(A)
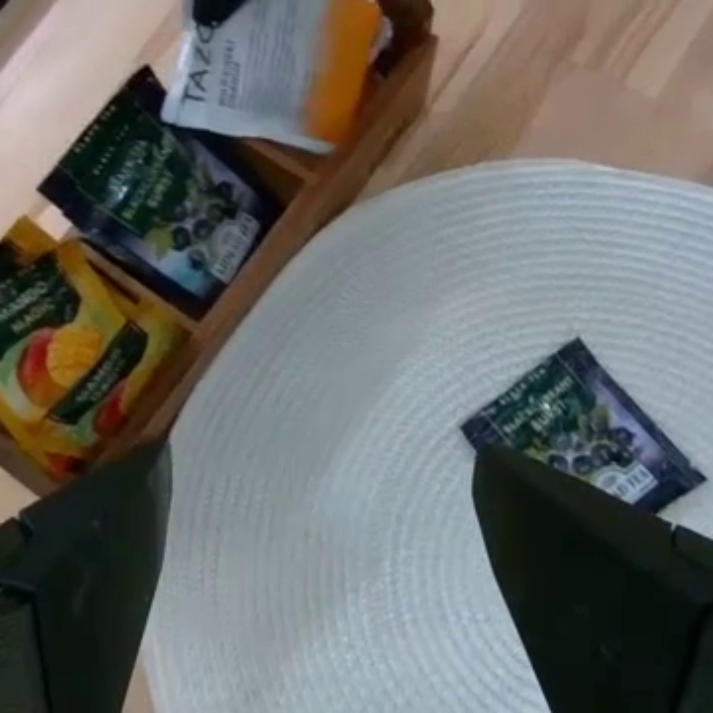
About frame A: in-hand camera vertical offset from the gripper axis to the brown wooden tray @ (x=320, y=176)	Up 0.036 metres
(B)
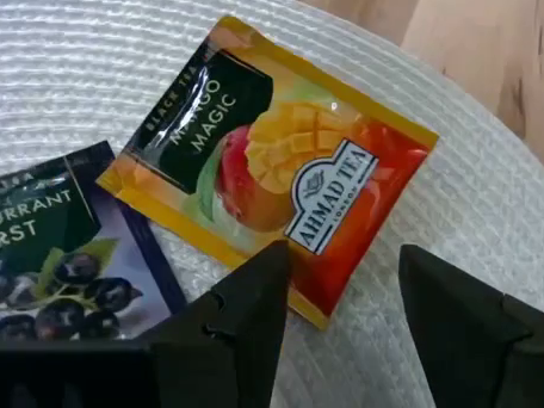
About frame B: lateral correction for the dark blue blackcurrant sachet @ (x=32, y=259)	Left 0.077 metres
